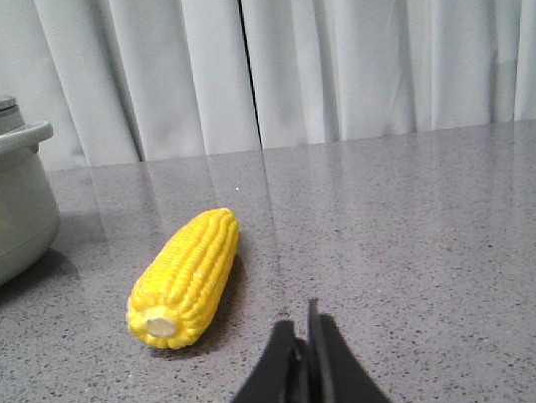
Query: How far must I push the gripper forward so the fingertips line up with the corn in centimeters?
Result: 14.8 cm
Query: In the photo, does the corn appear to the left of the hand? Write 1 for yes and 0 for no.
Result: 1
